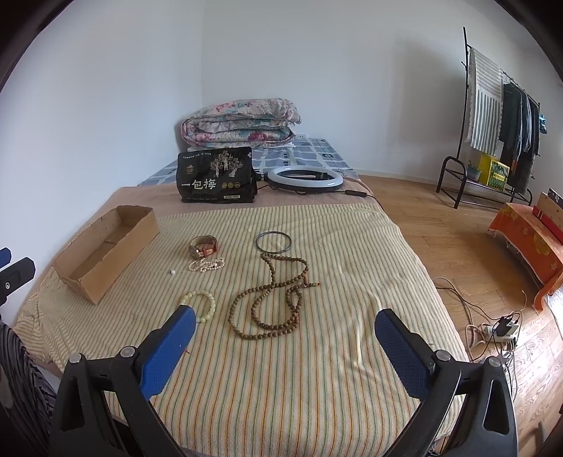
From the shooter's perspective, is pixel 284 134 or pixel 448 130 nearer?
pixel 284 134

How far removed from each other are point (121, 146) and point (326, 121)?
1462 millimetres

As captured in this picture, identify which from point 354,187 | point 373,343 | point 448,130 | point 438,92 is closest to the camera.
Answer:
point 373,343

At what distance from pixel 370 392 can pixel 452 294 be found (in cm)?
78.7

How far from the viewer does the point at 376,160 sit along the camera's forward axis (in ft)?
5.534

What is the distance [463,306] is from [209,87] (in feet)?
7.011

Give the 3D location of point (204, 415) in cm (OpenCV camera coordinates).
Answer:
(-8.8, 19.0, 17.3)

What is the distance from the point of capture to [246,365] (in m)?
0.230

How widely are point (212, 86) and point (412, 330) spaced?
1916mm

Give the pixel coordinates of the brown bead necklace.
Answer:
(270,298)

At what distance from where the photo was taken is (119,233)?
45.1cm

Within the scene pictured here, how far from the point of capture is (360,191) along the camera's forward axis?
62.4cm

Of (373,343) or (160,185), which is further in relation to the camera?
(160,185)

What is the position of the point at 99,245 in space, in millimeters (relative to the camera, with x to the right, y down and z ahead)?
(-474, 0, 407)

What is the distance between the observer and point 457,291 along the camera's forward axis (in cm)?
69.9

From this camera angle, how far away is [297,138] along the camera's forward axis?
156.6cm

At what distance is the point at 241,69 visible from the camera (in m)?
1.253

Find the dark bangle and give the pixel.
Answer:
(273, 241)

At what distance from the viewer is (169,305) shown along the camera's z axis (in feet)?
0.982
